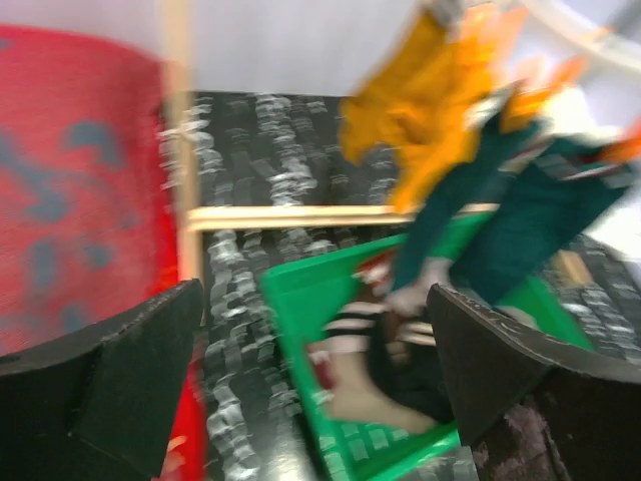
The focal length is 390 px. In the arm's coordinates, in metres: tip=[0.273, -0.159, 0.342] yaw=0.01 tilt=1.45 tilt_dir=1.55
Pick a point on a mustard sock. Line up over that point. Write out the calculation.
Mustard sock: at (431, 100)
Spot straight below the gripper: (241, 423)
Offset right in the picture: about 0.112 m
Offset up in the picture: about 0.225 m
Picture right, in the arm's axes = (cos(yaw), sin(yaw)) = (cos(0.01), sin(0.01)) = (1.000, 0.010)
Picture up, in the arm's axes = (-sin(yaw), cos(yaw)) = (-0.010, 1.000)
Move = offset right * picture right + offset up * picture up = 0.112 * (1.000, 0.010) + 0.225 * (-0.010, 1.000) = (0.110, 0.226) m
Target = tip + move = (0.273, -0.159) + (0.110, 0.226) = (0.383, 0.067) m
Length of the move = sqrt(0.110^2 + 0.226^2) = 0.251 m
Lined up before moving (within 0.02 m)? 0.251 >= 0.02, so no
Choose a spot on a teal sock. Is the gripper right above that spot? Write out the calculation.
Teal sock: at (531, 216)
Spot straight below the gripper: (241, 423)
Offset right in the picture: about 0.208 m
Offset up in the picture: about 0.139 m
Picture right, in the arm's axes = (cos(yaw), sin(yaw)) = (cos(0.01), sin(0.01)) = (1.000, 0.010)
Picture up, in the arm's axes = (-sin(yaw), cos(yaw)) = (-0.010, 1.000)
Move = offset right * picture right + offset up * picture up = 0.208 * (1.000, 0.010) + 0.139 * (-0.010, 1.000) = (0.207, 0.141) m
Target = tip + move = (0.273, -0.159) + (0.207, 0.141) = (0.480, -0.018) m
Length of the move = sqrt(0.207^2 + 0.141^2) = 0.250 m
Lined up (within 0.02 m)? 0.250 >= 0.02, so no
